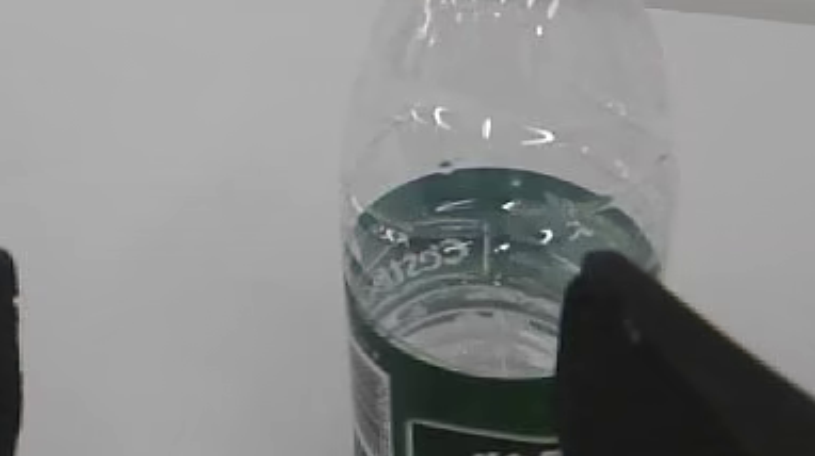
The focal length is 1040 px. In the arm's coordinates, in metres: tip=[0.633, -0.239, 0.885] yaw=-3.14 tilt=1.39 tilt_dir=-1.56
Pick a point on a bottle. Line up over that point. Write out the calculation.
Bottle: pixel (513, 243)
Going straight down, the gripper lands: below the picture
Offset right in the picture ≈ 0.039 m
Offset up in the picture ≈ 0.046 m
Picture right, in the arm's axes = (cos(yaw), sin(yaw)) = (cos(-3.14), sin(-3.14)) = (-1.000, -0.002)
Picture up, in the arm's axes = (-sin(yaw), cos(yaw)) = (0.002, -1.000)
Move = offset right * picture right + offset up * picture up = 0.039 * (-1.000, -0.002) + 0.046 * (0.002, -1.000) = (-0.039, -0.046) m
Goal = tip + move = (0.633, -0.239) + (-0.039, -0.046) = (0.594, -0.285) m
Length of the move = sqrt((-0.039)^2 + (-0.046)^2) = 0.060 m
Lined up before moving (within 0.02 m)? 0.060 >= 0.02, so no
